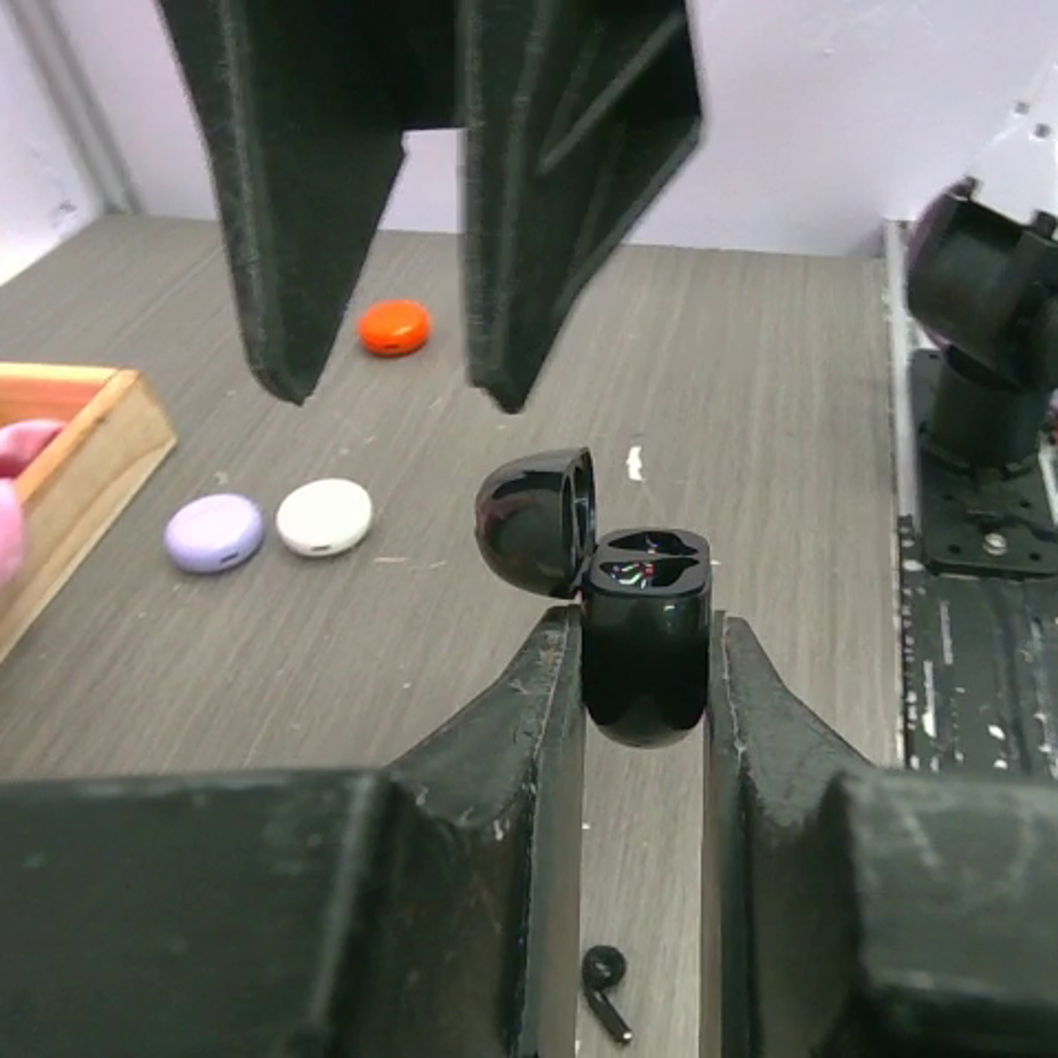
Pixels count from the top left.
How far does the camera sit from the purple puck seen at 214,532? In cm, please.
It's roughly 45.2 centimetres from the lens.
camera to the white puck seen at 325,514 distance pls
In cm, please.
The camera is 46.5 centimetres from the white puck seen at 325,514.
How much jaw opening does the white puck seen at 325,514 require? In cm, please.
I'd put it at 5.1 centimetres.
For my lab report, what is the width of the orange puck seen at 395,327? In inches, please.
Around 1.9 inches, I'd say.
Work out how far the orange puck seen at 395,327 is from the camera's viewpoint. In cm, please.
It's 59.7 centimetres away.
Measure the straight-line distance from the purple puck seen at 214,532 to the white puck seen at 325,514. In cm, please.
Close to 5.6 centimetres.
